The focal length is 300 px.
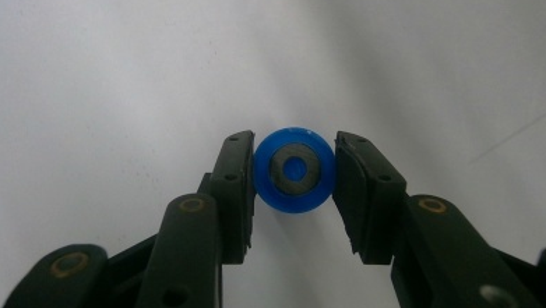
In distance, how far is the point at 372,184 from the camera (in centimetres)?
7.6

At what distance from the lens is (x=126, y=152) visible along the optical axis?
0.432ft

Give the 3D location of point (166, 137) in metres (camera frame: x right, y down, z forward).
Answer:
(-0.047, -0.007, 0.133)

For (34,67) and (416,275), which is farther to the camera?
(34,67)

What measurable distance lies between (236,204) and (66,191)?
97 millimetres

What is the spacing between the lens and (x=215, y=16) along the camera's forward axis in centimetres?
13.7

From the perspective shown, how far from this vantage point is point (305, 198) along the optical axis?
3.56 inches

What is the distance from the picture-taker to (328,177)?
9.0 cm

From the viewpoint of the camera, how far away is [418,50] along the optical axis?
0.141 metres

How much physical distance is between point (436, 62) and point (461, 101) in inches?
0.85

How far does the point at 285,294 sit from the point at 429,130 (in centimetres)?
9.8

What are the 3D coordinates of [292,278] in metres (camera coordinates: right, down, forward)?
(0.008, 0.054, 0.132)

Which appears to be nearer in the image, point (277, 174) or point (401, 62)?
point (277, 174)

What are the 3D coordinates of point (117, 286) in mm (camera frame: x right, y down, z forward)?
(-33, 28, 63)

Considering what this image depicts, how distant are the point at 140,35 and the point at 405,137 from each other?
129 millimetres

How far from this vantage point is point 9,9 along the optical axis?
13.2 centimetres

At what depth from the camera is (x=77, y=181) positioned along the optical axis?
130mm

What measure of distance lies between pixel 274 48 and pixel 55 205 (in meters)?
0.118

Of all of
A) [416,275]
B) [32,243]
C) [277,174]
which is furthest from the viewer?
[32,243]

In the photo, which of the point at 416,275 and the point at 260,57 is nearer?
the point at 416,275

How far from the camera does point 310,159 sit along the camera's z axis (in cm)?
8.9

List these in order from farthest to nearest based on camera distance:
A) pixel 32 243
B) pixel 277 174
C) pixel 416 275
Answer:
pixel 32 243 → pixel 277 174 → pixel 416 275
